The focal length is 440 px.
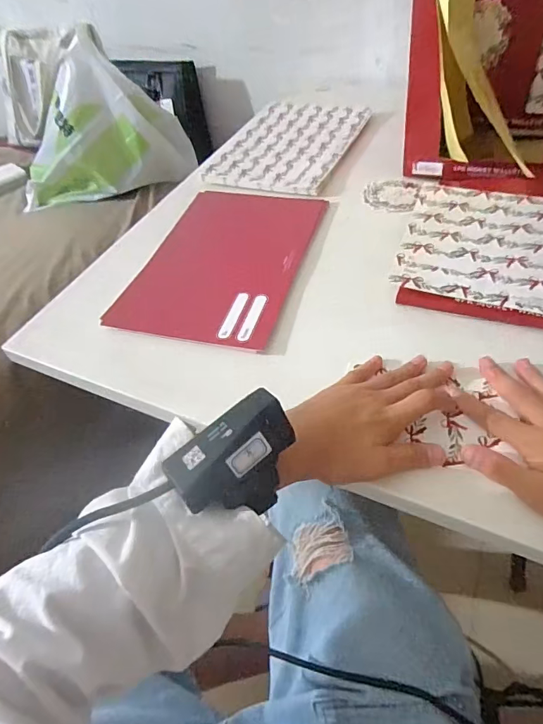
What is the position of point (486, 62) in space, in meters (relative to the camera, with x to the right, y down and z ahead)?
(0.285, -0.397, 0.581)

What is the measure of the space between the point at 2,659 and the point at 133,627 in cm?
5.7

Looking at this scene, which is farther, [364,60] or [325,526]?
[364,60]

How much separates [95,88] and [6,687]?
82.8cm

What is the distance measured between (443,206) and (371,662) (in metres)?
0.435

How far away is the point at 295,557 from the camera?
14.78 inches

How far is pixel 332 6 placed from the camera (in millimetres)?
759

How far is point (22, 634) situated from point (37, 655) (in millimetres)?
12

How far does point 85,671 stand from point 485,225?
19.00 inches

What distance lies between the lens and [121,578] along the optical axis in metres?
0.214

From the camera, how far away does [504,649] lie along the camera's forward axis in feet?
2.307

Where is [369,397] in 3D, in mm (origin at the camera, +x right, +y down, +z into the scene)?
(73, 27, 327)

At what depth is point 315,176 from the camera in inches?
22.82

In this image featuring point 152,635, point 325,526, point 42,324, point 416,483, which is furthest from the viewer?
point 42,324

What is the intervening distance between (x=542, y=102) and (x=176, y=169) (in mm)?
603

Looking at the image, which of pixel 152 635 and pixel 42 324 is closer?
pixel 152 635

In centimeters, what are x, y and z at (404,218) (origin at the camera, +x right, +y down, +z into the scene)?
(14.3, -15.4, 47.0)

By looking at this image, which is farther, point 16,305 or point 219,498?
point 16,305

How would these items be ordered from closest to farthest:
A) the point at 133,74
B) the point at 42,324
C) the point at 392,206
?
the point at 42,324 < the point at 392,206 < the point at 133,74

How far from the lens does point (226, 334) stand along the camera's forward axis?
0.417 m

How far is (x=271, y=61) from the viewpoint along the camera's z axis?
33.75 inches

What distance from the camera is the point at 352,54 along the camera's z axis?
2.586 feet

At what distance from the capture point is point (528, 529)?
0.906 feet
